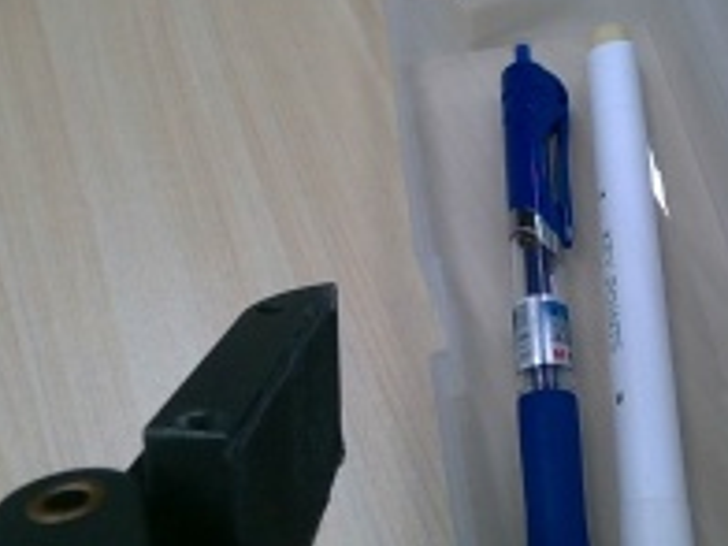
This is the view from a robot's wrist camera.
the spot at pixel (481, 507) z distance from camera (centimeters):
15.5
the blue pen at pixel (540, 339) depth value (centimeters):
15.7
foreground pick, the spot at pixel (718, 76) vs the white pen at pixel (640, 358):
white pen at pixel (640, 358)
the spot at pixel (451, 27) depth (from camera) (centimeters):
22.1
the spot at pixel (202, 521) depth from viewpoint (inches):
2.8
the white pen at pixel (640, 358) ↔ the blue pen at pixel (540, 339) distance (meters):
0.020
